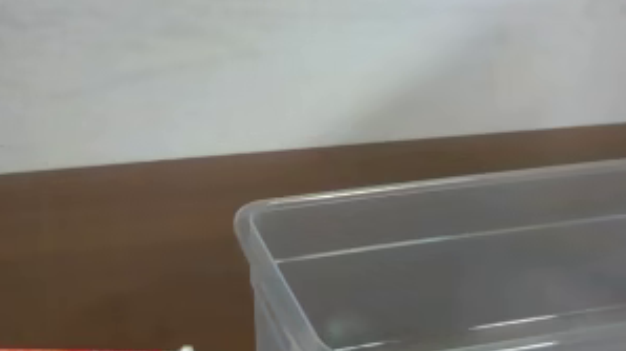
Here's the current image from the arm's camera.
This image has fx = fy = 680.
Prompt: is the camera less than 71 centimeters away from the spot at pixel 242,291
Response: Yes.

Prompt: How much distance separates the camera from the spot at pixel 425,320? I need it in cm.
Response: Looks like 39.9 centimeters.

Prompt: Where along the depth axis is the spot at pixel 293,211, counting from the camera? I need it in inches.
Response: The spot at pixel 293,211 sits about 13.0 inches away.

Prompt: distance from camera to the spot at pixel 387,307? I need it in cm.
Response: Its depth is about 38.3 centimeters.

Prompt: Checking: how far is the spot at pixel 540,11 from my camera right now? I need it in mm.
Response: About 705 millimeters.

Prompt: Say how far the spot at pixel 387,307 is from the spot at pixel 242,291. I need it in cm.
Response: 10.5 centimeters or so.

